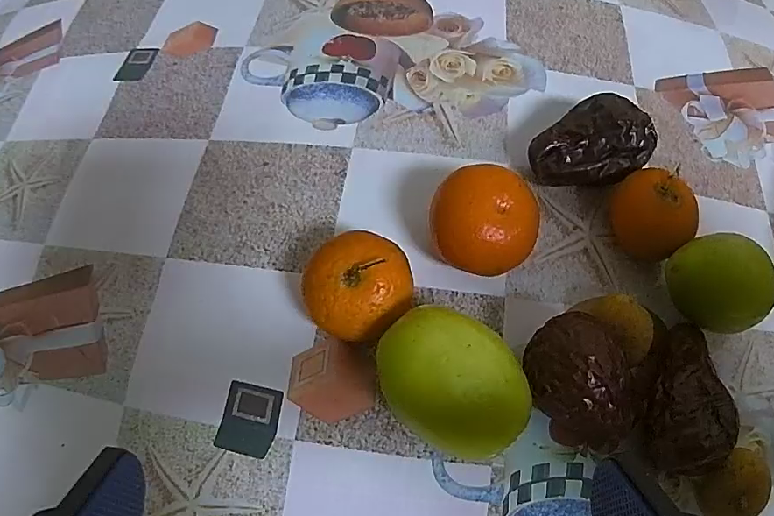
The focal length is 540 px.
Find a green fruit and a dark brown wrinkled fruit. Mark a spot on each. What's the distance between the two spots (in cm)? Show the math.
Green fruit: at (453, 383), depth ≈ 14.8 cm
Dark brown wrinkled fruit: at (692, 414), depth ≈ 14.3 cm
Difference in the image plane ≈ 7.9 cm
Depth difference = 14.8 − 14.3 = 0.5 cm
Total distance = √(difference in the image plane² + depth difference²) = √(7.9² + 0.5²) = 7.9 cm
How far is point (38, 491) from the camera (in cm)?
17.2
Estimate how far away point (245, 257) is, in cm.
20.6
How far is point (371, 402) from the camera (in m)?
0.180
